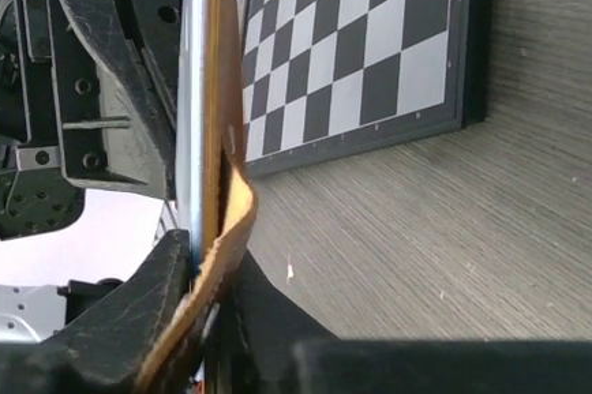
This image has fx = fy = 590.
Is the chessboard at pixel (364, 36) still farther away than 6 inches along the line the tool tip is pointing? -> Yes
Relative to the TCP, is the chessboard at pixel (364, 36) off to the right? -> Yes
